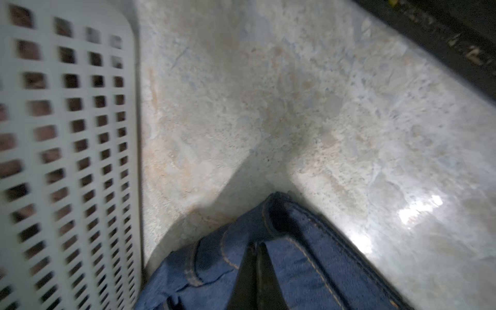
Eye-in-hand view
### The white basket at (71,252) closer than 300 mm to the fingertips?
yes

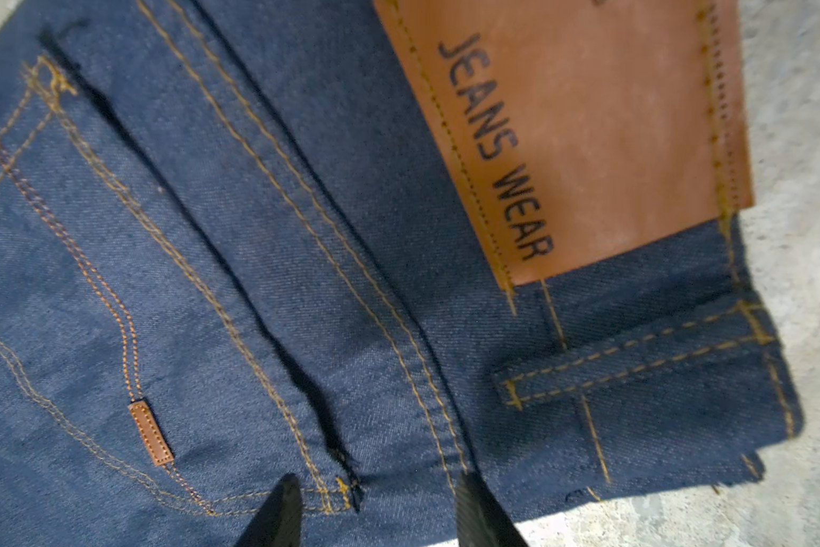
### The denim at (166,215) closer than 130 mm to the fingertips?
yes

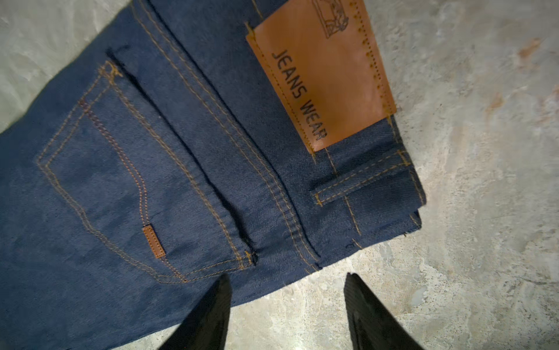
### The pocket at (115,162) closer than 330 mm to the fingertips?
yes

